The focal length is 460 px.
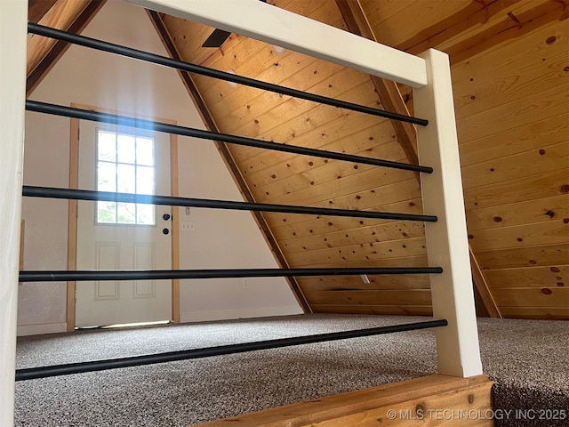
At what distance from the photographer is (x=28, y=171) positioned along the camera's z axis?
138 inches

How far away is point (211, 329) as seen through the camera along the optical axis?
2980 mm

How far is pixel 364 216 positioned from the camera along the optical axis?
107 cm

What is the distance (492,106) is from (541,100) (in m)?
0.21

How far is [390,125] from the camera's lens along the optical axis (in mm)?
2488

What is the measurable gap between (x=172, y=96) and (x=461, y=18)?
9.27 ft

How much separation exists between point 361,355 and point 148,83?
337 centimetres

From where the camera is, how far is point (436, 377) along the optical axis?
104 cm

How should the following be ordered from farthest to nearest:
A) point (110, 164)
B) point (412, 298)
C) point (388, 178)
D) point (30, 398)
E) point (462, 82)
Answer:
point (110, 164) > point (412, 298) > point (388, 178) > point (462, 82) > point (30, 398)

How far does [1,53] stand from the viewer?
633mm

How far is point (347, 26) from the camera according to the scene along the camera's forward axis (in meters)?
2.40

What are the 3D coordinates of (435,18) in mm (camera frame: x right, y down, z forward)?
(686, -888, 2104)

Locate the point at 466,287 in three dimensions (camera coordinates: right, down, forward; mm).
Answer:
(429, 175, 1090)

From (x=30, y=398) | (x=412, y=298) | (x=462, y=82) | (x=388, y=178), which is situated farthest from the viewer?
(x=412, y=298)

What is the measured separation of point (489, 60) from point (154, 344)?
2047mm

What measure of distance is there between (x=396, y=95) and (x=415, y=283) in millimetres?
1350

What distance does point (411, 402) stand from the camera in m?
0.90

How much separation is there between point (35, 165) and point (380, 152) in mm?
2601

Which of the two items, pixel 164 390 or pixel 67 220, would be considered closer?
pixel 164 390

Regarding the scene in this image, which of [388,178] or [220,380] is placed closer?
[220,380]

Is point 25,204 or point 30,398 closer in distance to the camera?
point 30,398

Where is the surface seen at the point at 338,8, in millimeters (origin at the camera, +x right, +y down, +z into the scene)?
(277, -1055, 2379)

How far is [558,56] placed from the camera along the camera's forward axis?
1.87m
